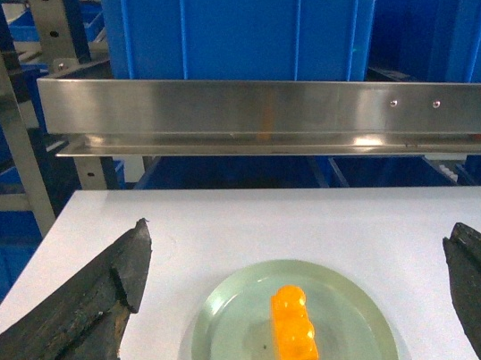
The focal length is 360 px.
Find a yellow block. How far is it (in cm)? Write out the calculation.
Location: (292, 326)
Endpoints: (272, 330), (312, 324)
Span in the image = √((312 − 272)² + (330 − 324)²) = 40 px
True span ≈ 3.4 cm
Distance = focal length × true span ÷ span in the image = 360 × 3.4 ÷ 40 = 30.6 cm
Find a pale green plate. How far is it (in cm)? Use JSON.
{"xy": [229, 322], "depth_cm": 34.9}
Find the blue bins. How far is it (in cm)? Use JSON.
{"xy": [238, 10], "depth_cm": 41.1}
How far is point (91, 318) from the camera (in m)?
0.074
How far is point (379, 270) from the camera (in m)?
0.422
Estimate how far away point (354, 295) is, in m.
0.372
